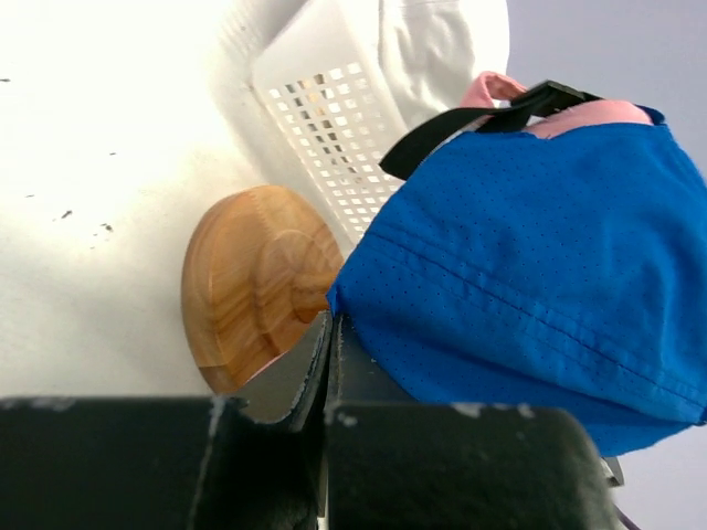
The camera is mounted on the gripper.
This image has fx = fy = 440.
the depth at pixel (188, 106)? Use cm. About 25.4 cm.
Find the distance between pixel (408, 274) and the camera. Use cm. About 13.3 cm.
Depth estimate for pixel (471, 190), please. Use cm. About 13.8 cm.
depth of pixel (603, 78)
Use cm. About 56.7 cm.
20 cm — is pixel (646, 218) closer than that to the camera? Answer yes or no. Yes.
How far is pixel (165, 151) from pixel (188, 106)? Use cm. About 3.8 cm.
